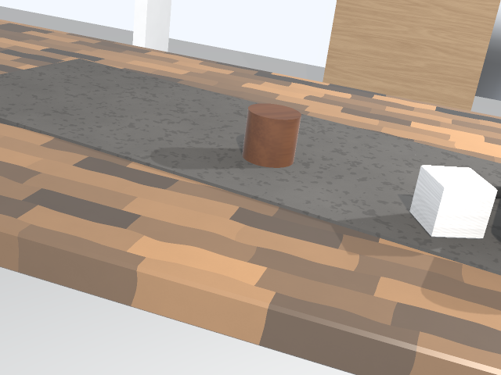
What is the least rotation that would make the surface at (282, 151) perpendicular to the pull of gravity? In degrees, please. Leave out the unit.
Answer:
90
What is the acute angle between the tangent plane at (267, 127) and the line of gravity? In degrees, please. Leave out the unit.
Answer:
0
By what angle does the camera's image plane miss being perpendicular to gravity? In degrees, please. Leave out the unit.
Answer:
67
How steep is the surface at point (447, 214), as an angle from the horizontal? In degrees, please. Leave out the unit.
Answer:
90
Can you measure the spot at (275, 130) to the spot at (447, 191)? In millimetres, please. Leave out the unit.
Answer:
143
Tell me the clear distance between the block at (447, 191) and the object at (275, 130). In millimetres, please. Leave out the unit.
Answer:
106
